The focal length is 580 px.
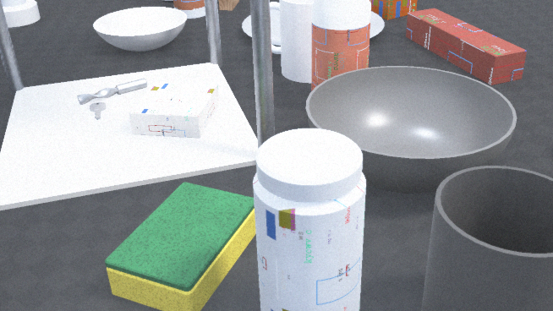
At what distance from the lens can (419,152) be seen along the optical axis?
593mm

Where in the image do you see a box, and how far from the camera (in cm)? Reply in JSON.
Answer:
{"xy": [392, 1], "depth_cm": 95.9}

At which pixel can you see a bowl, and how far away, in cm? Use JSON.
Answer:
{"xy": [140, 25], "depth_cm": 94.3}

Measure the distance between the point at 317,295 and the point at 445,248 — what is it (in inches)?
3.17

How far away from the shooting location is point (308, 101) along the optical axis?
55.6 cm

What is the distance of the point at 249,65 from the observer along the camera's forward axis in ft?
2.69

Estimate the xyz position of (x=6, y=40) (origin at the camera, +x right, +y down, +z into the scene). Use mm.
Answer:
(-338, -144, 720)

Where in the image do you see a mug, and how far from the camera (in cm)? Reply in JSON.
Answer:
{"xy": [499, 280], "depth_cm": 32.1}

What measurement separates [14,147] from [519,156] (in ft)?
1.75

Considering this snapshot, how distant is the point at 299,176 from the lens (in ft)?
1.03

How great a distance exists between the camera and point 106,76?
0.79 meters

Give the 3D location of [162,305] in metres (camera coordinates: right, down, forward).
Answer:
(-0.081, 0.107, 0.419)

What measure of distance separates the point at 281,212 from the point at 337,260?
4.7 cm

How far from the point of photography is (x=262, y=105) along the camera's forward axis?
550 millimetres

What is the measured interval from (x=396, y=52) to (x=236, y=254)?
49.0 centimetres

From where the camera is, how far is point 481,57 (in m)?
0.74

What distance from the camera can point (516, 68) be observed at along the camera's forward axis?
73.6cm
